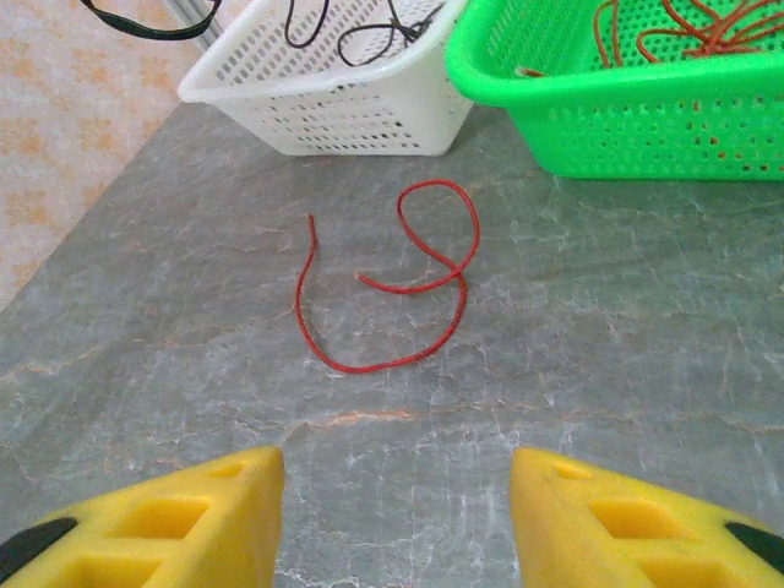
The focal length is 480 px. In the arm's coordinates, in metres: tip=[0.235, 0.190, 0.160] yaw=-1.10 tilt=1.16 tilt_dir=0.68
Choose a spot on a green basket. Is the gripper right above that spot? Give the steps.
Green basket: pixel (637, 116)
Where the gripper would land: (551, 570)
Offset right in the image ≈ 0.088 m
Offset up in the image ≈ 0.174 m
Image right, in the arm's axes = (cos(yaw), sin(yaw)) = (cos(-1.10), sin(-1.10)) = (0.454, -0.891)
Image up, in the arm's axes = (-sin(yaw), cos(yaw)) = (0.891, 0.454)
Move = offset right × image right + offset up × image up = 0.088 × (0.454, -0.891) + 0.174 × (0.891, 0.454) = (0.195, 0.001) m
Goal = tip + move = (0.235, 0.190) + (0.195, 0.001) = (0.430, 0.191) m
Distance to move = √(0.195² + 0.001²) = 0.195 m
Lined up (within 0.02 m)? 0.195 ≥ 0.02, so no
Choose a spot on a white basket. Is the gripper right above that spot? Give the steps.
White basket: pixel (357, 110)
Where the gripper would land: (551, 570)
Offset right in the image ≈ -0.067 m
Offset up in the image ≈ 0.279 m
Image right, in the arm's axes = (cos(yaw), sin(yaw)) = (cos(-1.10), sin(-1.10)) = (0.454, -0.891)
Image up, in the arm's axes = (-sin(yaw), cos(yaw)) = (0.891, 0.454)
Move = offset right × image right + offset up × image up = -0.067 × (0.454, -0.891) + 0.279 × (0.891, 0.454) = (0.218, 0.186) m
Goal = tip + move = (0.235, 0.190) + (0.218, 0.186) = (0.453, 0.376) m
Distance to move = √(0.218² + 0.186²) = 0.287 m
Lined up (within 0.02 m)? 0.287 ≥ 0.02, so no
